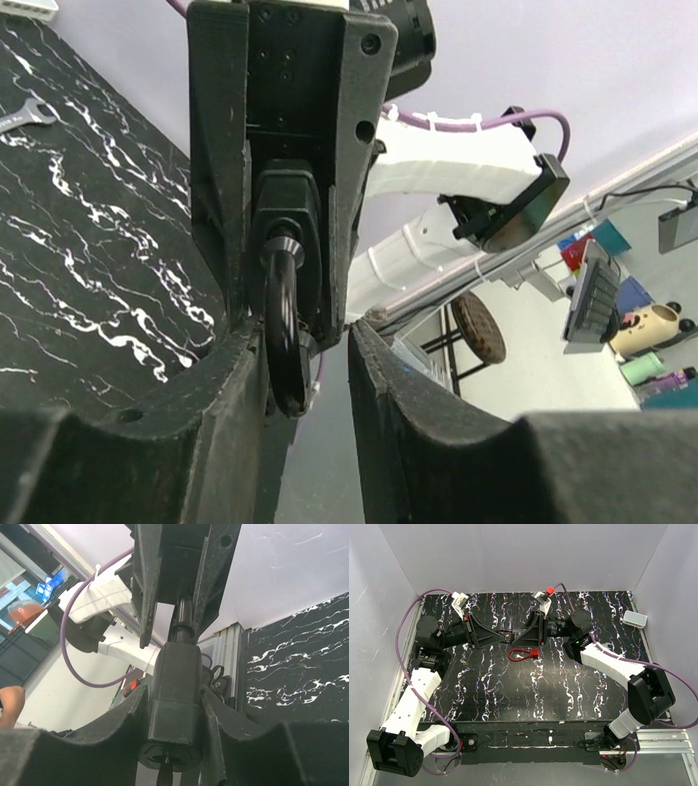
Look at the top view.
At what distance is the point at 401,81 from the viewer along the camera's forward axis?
30.4cm

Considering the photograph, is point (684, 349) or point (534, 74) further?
point (684, 349)

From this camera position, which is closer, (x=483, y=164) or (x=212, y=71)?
(x=212, y=71)

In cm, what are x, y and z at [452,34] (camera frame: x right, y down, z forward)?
(14.8, -32.8, 70.9)

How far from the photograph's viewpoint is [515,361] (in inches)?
110.76

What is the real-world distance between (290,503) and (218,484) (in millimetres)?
587

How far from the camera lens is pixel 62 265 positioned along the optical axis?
19.68 inches

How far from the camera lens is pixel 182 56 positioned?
0.734 m

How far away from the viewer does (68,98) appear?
63.4cm

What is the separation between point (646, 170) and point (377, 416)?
2.837ft

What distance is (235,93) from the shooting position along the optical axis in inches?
6.77

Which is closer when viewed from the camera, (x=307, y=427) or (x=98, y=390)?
(x=98, y=390)

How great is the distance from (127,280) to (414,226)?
0.345 m

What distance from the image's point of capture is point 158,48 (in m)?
0.729

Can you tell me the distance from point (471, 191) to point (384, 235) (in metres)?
0.477

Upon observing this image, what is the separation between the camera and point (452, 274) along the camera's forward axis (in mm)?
923

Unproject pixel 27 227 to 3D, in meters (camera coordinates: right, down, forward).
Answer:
(-0.342, -0.036, 0.488)

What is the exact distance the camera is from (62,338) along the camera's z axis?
45.9 centimetres

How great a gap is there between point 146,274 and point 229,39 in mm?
482

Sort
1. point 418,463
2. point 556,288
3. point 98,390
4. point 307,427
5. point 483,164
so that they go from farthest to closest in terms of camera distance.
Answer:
point 556,288, point 307,427, point 98,390, point 483,164, point 418,463

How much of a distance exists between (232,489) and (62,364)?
0.453 meters

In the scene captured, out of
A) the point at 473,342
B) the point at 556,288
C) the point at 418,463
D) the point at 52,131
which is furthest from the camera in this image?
the point at 473,342

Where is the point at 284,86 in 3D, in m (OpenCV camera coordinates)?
(-0.027, -0.071, 0.196)
